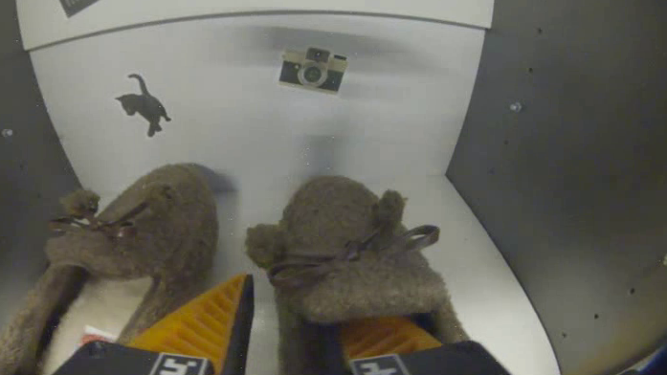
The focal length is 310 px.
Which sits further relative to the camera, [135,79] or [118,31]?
[135,79]

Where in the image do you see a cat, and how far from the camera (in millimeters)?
(144, 104), 188 millimeters

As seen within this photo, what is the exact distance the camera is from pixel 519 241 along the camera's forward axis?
196mm

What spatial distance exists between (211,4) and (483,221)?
0.28m

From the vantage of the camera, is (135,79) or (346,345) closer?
(346,345)

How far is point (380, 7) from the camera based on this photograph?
0.588ft

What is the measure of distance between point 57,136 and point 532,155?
1.208ft

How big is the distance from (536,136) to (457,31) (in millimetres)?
111

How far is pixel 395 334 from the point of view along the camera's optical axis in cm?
9.5

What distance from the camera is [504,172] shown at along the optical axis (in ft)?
0.70

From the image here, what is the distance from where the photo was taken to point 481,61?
0.22 meters

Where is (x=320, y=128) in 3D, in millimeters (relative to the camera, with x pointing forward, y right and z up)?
(235, -10, 52)

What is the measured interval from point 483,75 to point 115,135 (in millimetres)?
309

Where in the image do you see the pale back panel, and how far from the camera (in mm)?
(253, 27), 172 mm

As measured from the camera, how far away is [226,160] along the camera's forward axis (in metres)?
0.23

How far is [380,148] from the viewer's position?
0.26m

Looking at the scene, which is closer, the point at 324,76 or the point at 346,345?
the point at 346,345

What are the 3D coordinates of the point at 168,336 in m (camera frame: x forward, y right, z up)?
(0.082, -0.052, -0.061)

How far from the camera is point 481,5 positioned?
0.18 meters
